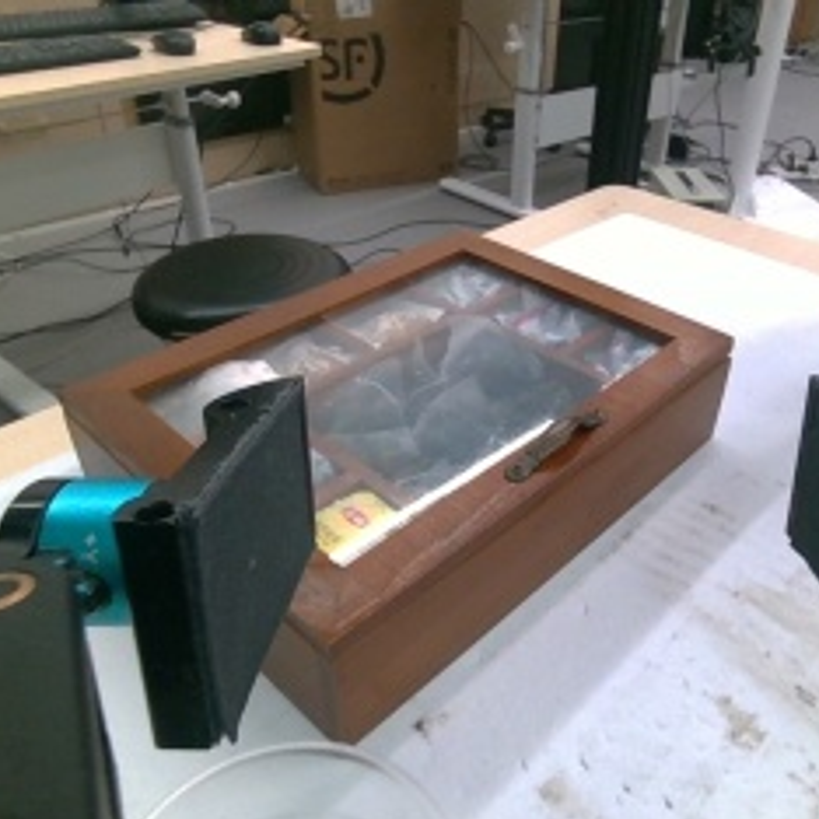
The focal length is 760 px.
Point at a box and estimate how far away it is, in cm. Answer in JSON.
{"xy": [516, 393], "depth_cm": 35.7}
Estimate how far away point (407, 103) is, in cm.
267.6
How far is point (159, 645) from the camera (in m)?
0.07
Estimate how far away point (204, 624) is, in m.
0.07
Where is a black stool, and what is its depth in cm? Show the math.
Pixel: (225, 274)
Opposite edges: (134, 310), (318, 242)
Span in the image = sqrt((318 - 134)^2 + (310 - 242)^2) = 196 px
Physical span: about 29.6 cm
Depth = focal length * physical span / span in the image = 760 * 29.6 / 196 = 114.8 cm
